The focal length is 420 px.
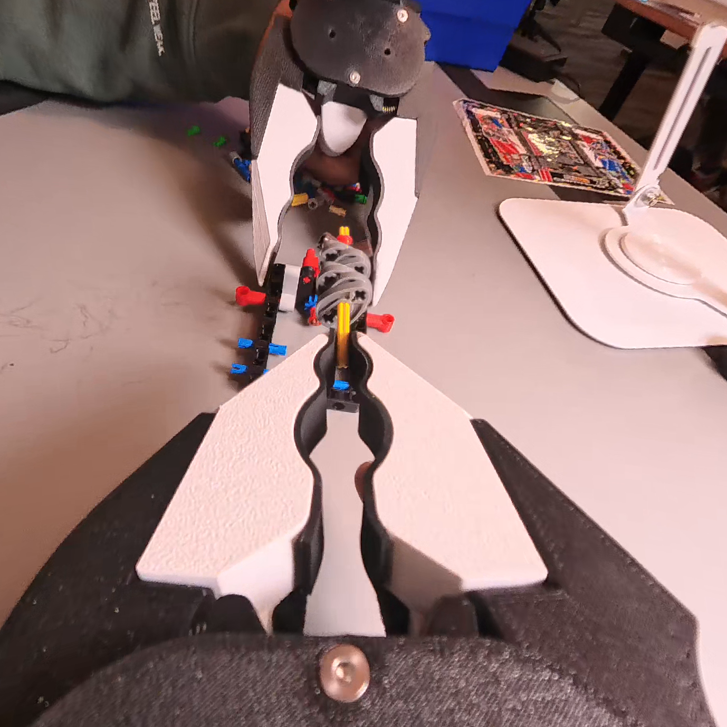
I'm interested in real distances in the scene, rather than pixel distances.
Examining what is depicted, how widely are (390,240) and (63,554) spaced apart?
211 millimetres

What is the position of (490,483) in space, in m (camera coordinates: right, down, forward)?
(0.023, 0.022, 0.079)

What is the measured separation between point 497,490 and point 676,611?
0.161 metres

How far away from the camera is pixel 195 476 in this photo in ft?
0.256

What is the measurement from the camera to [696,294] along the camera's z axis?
325mm

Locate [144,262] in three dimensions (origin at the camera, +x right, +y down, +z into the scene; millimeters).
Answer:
(-126, -57, 239)

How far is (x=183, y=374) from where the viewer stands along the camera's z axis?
0.198 metres

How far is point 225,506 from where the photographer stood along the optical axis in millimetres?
72

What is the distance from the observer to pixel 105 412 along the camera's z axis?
0.177 metres

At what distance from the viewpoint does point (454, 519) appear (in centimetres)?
7.2

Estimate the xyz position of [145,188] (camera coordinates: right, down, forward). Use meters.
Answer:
(-0.148, -0.117, 0.282)

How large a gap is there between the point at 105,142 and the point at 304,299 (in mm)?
214

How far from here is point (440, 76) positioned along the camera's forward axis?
552 millimetres

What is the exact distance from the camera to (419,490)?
0.077 meters

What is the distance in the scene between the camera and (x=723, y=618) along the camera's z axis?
0.180 metres

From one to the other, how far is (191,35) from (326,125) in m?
0.119

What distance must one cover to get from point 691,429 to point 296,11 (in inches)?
12.04

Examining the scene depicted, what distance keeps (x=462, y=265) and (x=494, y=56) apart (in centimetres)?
46.0
